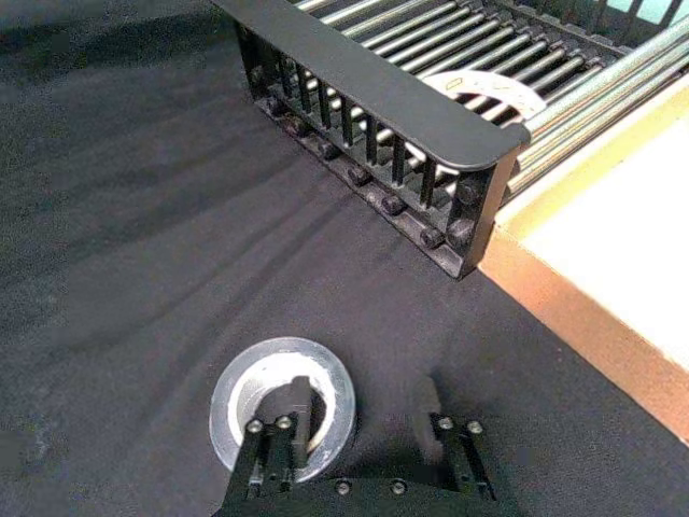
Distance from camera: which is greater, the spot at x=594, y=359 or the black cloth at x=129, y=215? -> The black cloth at x=129, y=215.
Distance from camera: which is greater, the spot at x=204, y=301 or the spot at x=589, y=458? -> The spot at x=204, y=301.
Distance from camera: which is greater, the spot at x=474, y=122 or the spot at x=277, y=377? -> The spot at x=277, y=377.
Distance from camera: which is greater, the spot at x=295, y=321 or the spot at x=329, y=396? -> The spot at x=295, y=321.
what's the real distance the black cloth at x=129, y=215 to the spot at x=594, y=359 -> Roughly 0.273 m.
